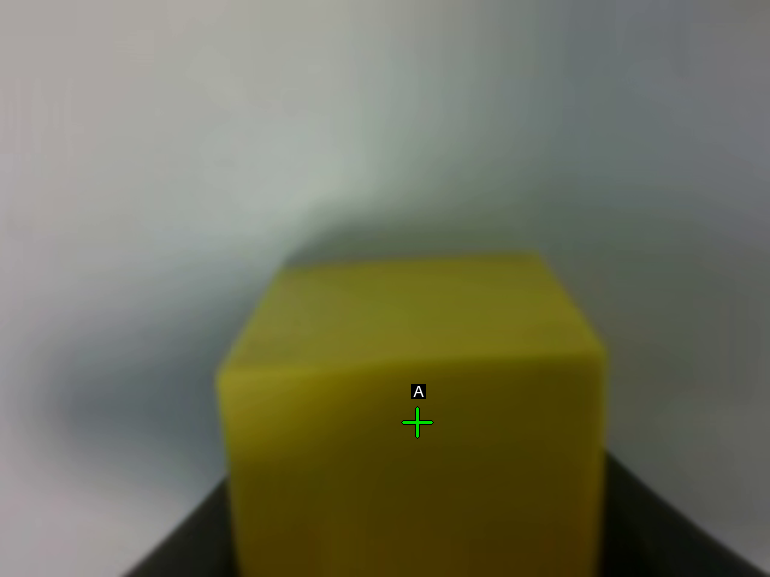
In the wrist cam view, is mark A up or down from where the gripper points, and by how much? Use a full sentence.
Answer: For the arm to point straight at mark A, its up/down shift in the gripper's own frame is 0.029 m up.
